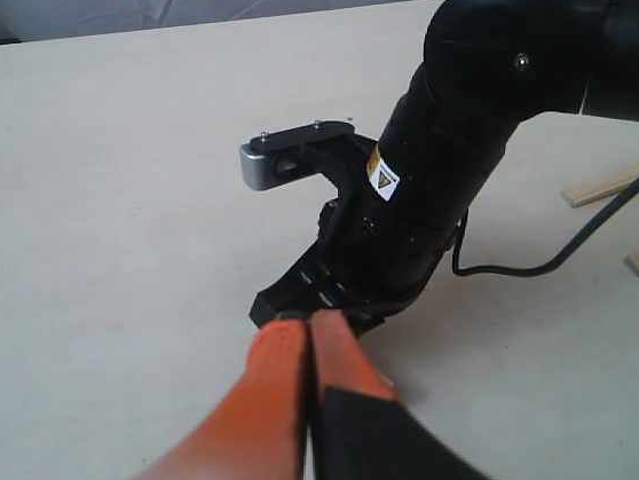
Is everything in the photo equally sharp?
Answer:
No, the orange and dark fingers in the foreground are blurry, while the black arm is clearer.
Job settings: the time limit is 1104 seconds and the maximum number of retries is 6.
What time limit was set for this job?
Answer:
1104 seconds
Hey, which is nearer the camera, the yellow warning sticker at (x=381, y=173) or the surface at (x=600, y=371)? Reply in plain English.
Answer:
Of the yellow warning sticker at (x=381, y=173) and the surface at (x=600, y=371), nearest the camera position is the yellow warning sticker at (x=381, y=173).
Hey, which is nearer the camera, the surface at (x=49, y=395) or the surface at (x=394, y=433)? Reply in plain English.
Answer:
Between the surface at (x=49, y=395) and the surface at (x=394, y=433), the lens is nearest to the surface at (x=394, y=433).
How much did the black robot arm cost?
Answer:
The photo can't tell me that.
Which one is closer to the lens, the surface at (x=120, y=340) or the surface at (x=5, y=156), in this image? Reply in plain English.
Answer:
Looking at the surface at (x=120, y=340) and the surface at (x=5, y=156), what sits nearer the lens is the surface at (x=120, y=340).
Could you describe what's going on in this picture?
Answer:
A black robot arm with a cable reaches down over a pale tabletop, with blurry orange and dark gripper fingers in the foreground. Pieces of what look like light wood lie near the right edge. Something dark grey is visible beyond the table at the top left.
